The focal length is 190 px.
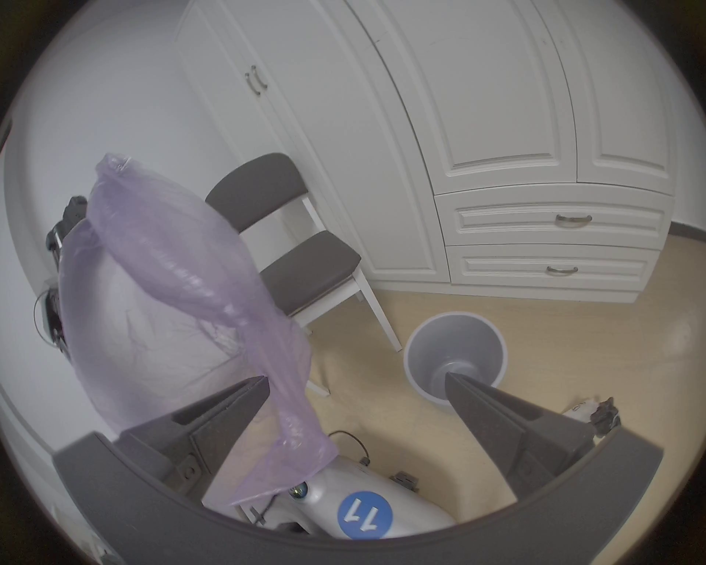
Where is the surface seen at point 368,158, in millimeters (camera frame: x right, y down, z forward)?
(48, -375, 511)

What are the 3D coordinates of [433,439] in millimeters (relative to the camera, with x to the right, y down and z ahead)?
(230, 443, 420)

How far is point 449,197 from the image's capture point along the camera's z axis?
0.480m

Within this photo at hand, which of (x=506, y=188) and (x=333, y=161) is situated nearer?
(x=506, y=188)

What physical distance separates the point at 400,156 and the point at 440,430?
784 mm

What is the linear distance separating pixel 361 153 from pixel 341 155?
0.233 feet

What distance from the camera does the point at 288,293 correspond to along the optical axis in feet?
1.519

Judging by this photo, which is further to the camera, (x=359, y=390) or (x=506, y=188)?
(x=359, y=390)

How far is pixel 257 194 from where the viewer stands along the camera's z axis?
60.0 cm

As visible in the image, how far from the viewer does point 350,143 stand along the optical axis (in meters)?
0.497

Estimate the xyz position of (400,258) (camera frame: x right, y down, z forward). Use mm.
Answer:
(193, -100, 756)

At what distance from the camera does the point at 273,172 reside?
0.590 m

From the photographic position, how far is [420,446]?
0.421 m

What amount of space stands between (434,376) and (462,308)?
0.299 meters

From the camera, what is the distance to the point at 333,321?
3.200 feet

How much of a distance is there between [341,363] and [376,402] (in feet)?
0.774

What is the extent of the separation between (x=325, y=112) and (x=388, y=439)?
100.0cm

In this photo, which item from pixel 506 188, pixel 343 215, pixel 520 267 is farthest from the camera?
pixel 343 215

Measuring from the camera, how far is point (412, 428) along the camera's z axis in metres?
0.470

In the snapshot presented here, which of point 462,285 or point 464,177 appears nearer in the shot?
point 464,177

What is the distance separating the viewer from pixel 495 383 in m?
0.279

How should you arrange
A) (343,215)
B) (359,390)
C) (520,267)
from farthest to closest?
(343,215) → (359,390) → (520,267)

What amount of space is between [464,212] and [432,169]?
0.506 feet
